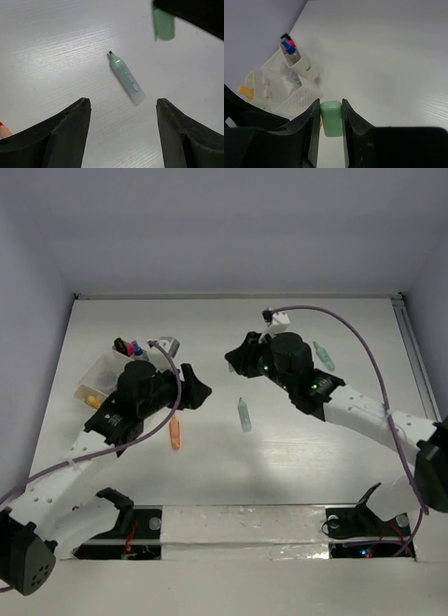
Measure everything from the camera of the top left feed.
Input: Given the gripper's current pointing direction, how far ahead of the fingertips is the pale green marker @ (126, 79)? A rough figure will do.
Output: Along the tool axis, the pale green marker @ (126, 79) sits beyond the tool tip by 153 millimetres.
